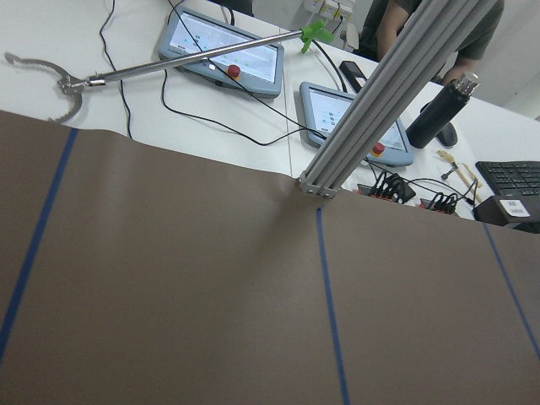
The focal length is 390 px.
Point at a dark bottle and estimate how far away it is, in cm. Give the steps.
Position in the image: (454, 94)
Edge pixels: (433, 99), (452, 117)
Apparent size = √((452 − 433)² + (117 − 99)²) = 26 px
Real size ≈ 6.7 cm
Distance from the camera = focal length × real size ÷ apparent size = 390 × 6.7 ÷ 26 = 100.5 cm
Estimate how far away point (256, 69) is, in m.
0.975
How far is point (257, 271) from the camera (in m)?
0.564
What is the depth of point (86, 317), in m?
0.449
